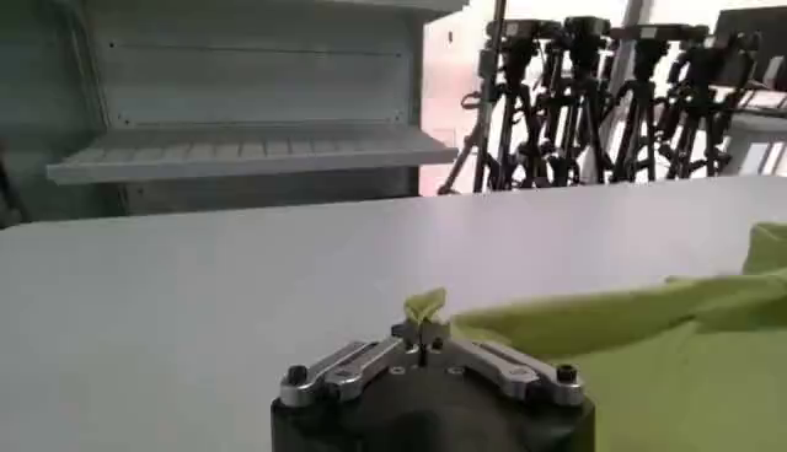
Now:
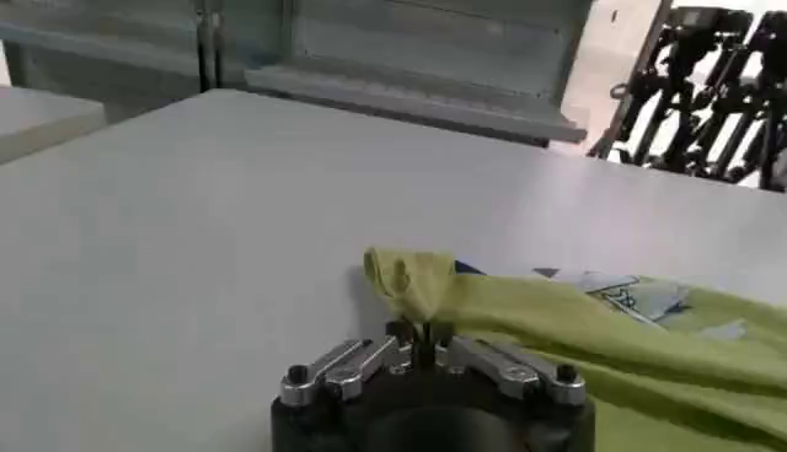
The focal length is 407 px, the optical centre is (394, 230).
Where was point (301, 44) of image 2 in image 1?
[118, 115]
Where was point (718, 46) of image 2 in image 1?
[539, 51]
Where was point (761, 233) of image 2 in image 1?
[673, 240]
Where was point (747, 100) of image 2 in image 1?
[568, 91]
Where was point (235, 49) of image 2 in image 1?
[23, 140]
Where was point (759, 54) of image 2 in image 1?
[567, 52]
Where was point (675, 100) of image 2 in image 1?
[518, 103]
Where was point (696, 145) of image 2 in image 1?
[544, 137]
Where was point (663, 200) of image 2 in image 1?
[582, 228]
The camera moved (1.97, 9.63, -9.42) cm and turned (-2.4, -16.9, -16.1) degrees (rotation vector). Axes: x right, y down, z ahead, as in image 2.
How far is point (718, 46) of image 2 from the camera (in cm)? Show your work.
Same point in image 1: (539, 51)
Lens distortion: small
Corrected for the turn = (539, 51) rotated by (2.4, 16.9, 16.1) degrees = (760, 70)
Parallax in x = 760 - 718 = 42 px
Pixels from centre = 760 - 394 = 366 px
Depth = (focal length * move right - pixels from centre * move ahead) / parallax = (407 * 1.97 - 366 * (-9.42)) / 42 = (801.79 - (-3447.72)) / 42 = 4249.51 / 42 = 101.2 cm
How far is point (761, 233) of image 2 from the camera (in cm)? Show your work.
Same point in image 1: (673, 240)
Lens distortion: small
Corrected for the turn = (673, 240) rotated by (2.4, 16.9, 16.1) degrees = (881, 344)
Parallax in x = 881 - 761 = 120 px
Pixels from centre = 881 - 394 = 487 px
Depth = (focal length * move right - pixels from centre * move ahead) / parallax = (407 * 1.97 - 487 * (-9.42)) / 120 = (801.79 - (-4587.54)) / 120 = 5389.33 / 120 = 44.9 cm
